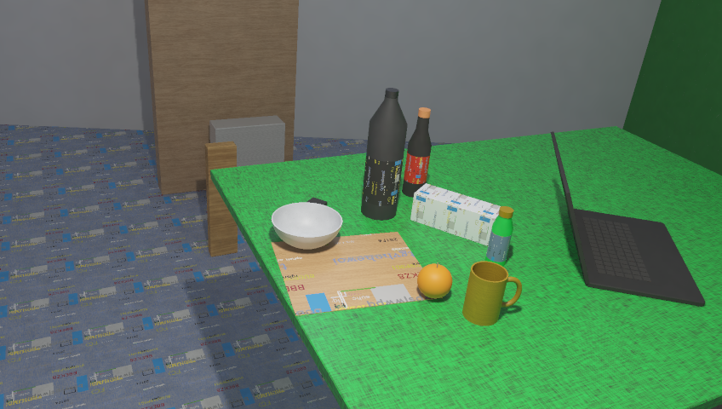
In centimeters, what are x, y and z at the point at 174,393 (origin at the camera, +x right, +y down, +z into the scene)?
(-64.0, 64.9, 211.0)

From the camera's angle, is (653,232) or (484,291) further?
(653,232)

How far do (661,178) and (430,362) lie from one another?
1.191 metres

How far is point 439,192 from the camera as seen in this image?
1.469m

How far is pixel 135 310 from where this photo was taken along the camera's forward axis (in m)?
2.480

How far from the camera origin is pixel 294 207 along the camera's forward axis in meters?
1.396

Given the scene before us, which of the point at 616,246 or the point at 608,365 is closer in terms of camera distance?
the point at 608,365

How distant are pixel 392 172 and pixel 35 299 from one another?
181.4cm

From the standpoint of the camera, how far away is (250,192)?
1546mm

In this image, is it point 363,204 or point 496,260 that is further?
point 363,204

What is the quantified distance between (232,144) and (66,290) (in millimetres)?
916

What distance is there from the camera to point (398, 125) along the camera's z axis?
1375mm

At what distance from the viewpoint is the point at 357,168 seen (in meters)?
1.736

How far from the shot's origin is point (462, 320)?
1.159m

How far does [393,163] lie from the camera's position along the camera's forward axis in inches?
55.59

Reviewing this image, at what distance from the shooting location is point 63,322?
7.805 ft

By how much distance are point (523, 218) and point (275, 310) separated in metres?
1.329

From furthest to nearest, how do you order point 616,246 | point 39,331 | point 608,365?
point 39,331
point 616,246
point 608,365

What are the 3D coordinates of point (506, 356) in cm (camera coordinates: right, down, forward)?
(25.6, 26.8, 107.9)

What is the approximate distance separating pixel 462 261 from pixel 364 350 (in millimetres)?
381

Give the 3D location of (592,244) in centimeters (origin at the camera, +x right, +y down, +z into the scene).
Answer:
(54.2, 9.3, 143.8)

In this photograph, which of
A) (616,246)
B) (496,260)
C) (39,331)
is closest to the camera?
(496,260)

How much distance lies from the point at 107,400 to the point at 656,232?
177.3cm
